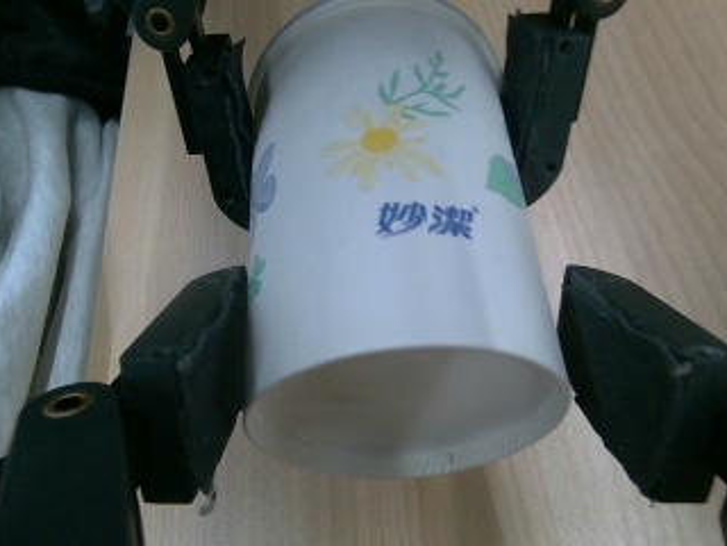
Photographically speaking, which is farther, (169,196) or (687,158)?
(169,196)

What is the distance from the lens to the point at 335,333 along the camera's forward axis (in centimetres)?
6.5

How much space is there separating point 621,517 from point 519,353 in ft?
0.35

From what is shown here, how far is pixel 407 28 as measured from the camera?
90mm

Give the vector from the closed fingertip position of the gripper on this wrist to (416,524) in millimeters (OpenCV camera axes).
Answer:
(7, 66, 33)

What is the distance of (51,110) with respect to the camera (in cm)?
25.4

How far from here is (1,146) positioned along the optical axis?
232 millimetres

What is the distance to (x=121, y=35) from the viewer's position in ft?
0.91

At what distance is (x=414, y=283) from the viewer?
66mm

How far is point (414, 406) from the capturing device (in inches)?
2.87

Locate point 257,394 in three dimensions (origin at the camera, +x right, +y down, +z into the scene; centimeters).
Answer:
(-1.5, 1.8, 7.2)

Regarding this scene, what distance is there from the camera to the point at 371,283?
0.07 m

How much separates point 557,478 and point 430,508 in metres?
0.04

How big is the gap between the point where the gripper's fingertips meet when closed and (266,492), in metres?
0.08

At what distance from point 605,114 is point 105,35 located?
0.26m

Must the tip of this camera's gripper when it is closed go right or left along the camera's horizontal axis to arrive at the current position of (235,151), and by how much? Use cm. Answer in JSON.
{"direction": "left", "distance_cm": 3.6}

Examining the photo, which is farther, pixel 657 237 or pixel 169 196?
pixel 169 196

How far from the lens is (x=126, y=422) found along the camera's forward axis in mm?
62

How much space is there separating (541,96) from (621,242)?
9.1cm

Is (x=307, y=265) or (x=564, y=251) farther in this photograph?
(x=564, y=251)

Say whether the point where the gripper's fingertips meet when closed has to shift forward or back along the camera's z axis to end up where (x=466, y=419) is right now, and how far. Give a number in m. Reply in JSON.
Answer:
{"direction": "back", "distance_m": 0.036}

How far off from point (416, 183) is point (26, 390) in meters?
0.16

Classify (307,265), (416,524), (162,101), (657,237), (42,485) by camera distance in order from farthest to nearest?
(162,101), (657,237), (416,524), (307,265), (42,485)

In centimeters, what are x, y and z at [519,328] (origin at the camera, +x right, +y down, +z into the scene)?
(2.1, 0.8, 6.8)

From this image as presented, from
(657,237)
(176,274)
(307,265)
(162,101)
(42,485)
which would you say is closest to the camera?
(42,485)

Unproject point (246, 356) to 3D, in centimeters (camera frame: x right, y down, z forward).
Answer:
(-1.9, 1.3, 7.8)
